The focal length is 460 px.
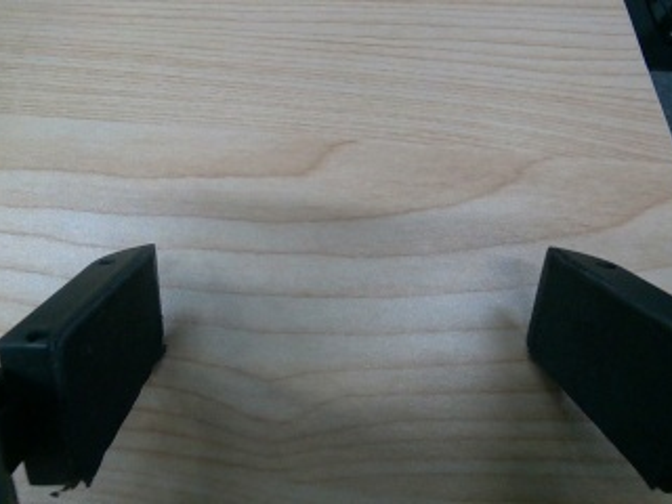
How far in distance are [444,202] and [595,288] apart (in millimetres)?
50

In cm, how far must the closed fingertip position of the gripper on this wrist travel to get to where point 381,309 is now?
1.4

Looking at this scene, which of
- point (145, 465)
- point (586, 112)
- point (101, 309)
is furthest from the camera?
point (586, 112)

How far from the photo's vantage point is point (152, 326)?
8.2cm

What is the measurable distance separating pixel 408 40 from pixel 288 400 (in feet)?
0.384

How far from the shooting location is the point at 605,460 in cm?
9.5

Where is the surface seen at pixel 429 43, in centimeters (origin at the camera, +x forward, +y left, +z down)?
(14.9, -3.0, -6.7)

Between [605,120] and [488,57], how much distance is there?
3.9cm

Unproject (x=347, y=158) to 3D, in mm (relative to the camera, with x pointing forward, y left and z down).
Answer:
(125, -3, -26)

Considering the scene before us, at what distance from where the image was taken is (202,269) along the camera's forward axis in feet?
0.352

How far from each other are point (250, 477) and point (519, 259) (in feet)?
0.260

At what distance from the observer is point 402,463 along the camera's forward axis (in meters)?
0.092

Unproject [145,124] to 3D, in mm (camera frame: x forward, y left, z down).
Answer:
(127, 55, -36)

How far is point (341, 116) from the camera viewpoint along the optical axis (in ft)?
0.433

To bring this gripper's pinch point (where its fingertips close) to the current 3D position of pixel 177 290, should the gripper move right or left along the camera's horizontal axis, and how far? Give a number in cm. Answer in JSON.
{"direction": "left", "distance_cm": 3.7}

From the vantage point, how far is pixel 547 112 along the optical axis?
138 mm

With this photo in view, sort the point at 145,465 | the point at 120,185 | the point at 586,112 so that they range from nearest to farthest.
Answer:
the point at 145,465, the point at 120,185, the point at 586,112

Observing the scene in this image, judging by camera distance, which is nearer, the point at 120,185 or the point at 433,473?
the point at 433,473

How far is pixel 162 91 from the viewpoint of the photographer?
133mm

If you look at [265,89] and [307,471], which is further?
[265,89]

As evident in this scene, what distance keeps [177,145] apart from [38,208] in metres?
0.039

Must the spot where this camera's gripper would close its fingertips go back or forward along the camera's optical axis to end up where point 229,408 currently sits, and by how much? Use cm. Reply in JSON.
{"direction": "back", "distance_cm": 1.9}

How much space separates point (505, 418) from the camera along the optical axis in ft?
0.319

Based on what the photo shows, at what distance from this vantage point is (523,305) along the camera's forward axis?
4.32 inches

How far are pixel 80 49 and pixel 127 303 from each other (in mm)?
111

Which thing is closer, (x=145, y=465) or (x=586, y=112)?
(x=145, y=465)

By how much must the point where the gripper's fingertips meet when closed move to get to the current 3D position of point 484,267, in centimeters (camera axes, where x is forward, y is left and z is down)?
(0.1, -3.6, -0.3)
